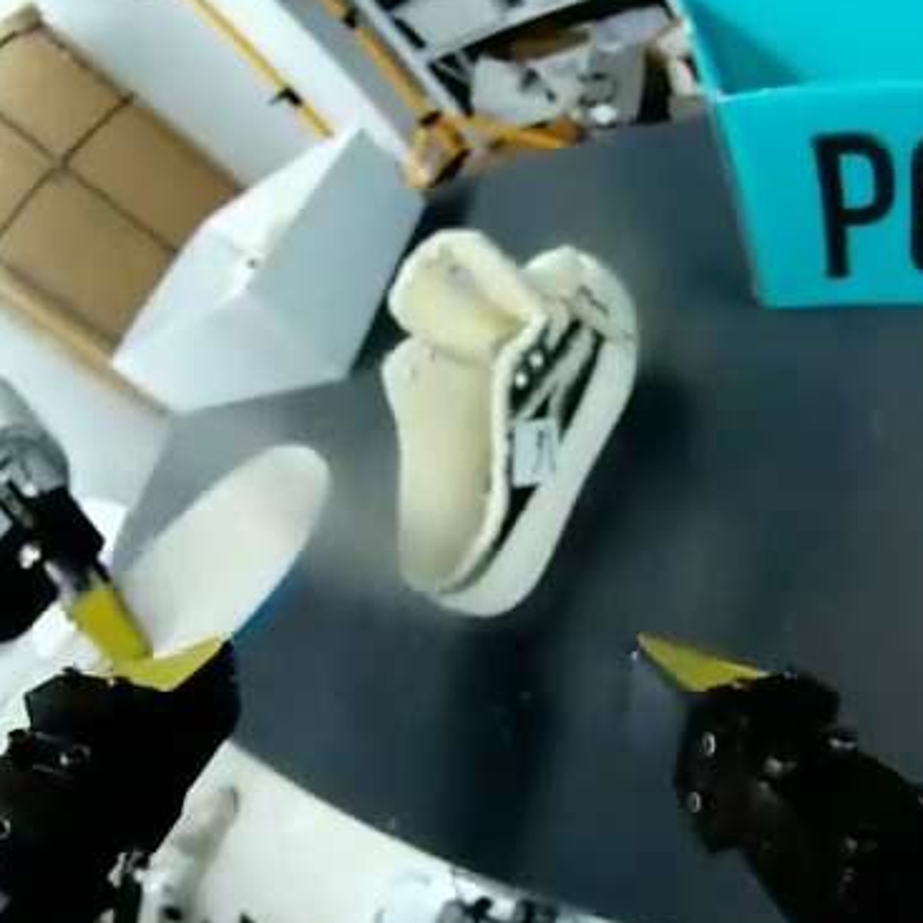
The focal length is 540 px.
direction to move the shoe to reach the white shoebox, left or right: left
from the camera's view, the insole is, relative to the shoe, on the left.
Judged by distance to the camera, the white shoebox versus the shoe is farther.
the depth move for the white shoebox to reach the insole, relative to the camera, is closer
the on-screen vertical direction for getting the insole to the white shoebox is up
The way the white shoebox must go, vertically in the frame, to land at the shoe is down.
